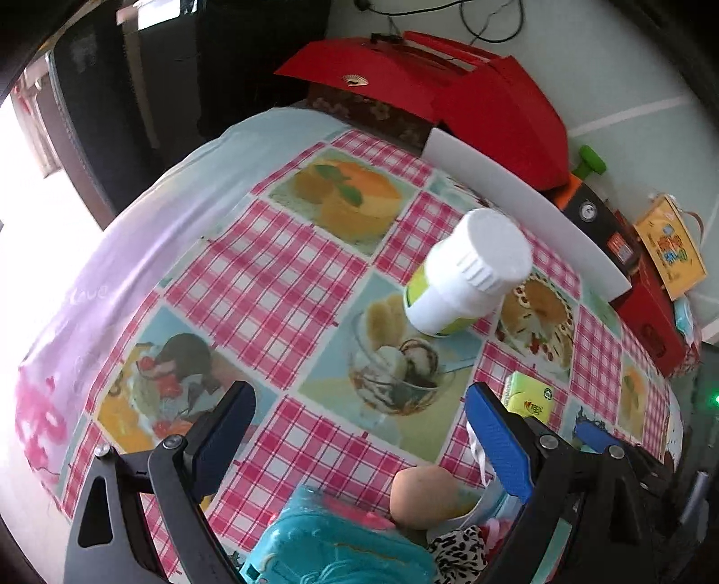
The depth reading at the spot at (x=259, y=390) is 6.9 in.
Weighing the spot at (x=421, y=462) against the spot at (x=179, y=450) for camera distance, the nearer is the spot at (x=179, y=450).
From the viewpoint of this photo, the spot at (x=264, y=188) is 9.4 in away.
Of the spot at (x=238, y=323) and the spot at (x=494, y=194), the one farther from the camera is the spot at (x=494, y=194).
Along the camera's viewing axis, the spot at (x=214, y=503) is 5.3 in out.
